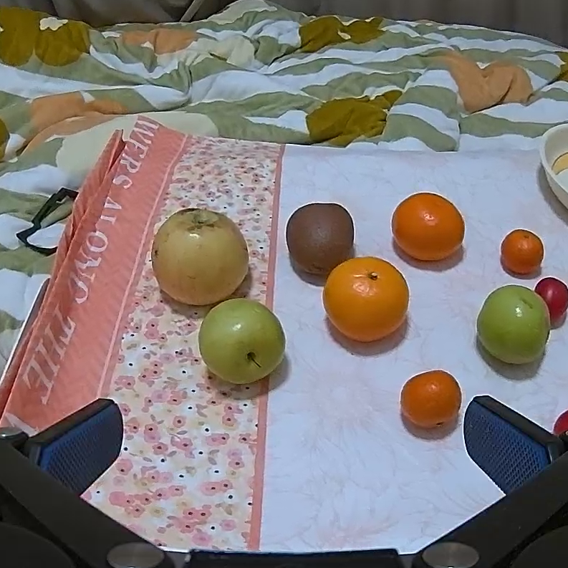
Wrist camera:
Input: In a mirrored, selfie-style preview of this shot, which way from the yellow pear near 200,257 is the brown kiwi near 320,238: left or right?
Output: left
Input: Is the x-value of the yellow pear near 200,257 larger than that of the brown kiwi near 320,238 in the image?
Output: no
